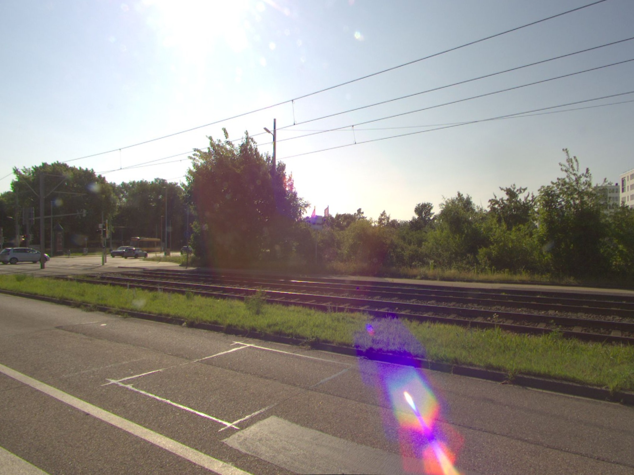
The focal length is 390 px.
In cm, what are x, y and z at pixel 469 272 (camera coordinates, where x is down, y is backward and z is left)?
(183, -2049, -817)

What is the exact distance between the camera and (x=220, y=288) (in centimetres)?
1585

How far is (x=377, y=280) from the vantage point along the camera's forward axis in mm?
18827

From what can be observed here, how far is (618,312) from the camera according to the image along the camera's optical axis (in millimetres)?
9197

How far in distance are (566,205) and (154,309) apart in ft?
61.2

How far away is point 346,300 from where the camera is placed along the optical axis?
1189 cm

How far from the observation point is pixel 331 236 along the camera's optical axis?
29036 millimetres

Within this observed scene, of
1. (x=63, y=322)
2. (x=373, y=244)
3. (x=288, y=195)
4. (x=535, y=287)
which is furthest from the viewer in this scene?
(x=288, y=195)

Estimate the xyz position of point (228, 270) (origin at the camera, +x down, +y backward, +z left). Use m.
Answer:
(2.17, -26.79, 6.01)

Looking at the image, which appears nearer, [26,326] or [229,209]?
[26,326]

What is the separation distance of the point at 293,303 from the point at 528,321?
6.12 meters

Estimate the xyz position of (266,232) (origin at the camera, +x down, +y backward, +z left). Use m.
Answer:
(-0.35, -30.65, 3.90)

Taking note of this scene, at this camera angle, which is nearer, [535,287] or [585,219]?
[535,287]

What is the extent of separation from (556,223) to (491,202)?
20452 millimetres

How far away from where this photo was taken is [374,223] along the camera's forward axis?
28.0 metres

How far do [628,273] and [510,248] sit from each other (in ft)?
17.1

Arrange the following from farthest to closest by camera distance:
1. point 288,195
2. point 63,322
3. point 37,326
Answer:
point 288,195 → point 63,322 → point 37,326

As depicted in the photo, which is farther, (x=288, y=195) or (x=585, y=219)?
(x=288, y=195)

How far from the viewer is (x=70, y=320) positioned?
8528 millimetres

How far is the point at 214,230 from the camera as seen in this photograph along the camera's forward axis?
33.2m

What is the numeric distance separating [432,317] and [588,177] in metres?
13.0

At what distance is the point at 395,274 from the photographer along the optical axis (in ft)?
72.8

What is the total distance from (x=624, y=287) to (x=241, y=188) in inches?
937
